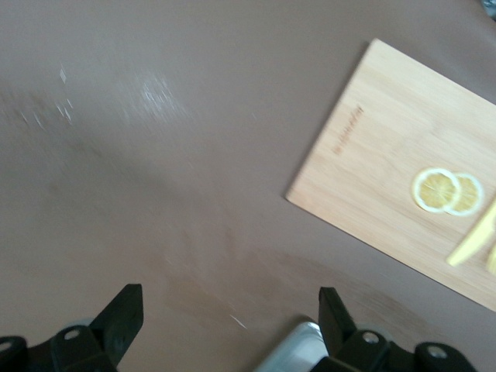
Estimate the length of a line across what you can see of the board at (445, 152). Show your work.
Actual size: about 24.3 cm
Edge pixels: (389, 255), (478, 95)
Size in pixels = sqrt((478 - 389)^2 + (255 - 95)^2) = 183 px
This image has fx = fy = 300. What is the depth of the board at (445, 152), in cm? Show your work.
Distance = focal length * actual size / size in pixels = 300 * 24.3 / 183 = 39.8 cm
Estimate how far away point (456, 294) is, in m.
0.419
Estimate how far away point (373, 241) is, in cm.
40.9
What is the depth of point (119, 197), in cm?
42.0
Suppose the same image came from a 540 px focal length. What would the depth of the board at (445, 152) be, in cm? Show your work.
Distance = focal length * actual size / size in pixels = 540 * 24.3 / 183 = 71.7 cm
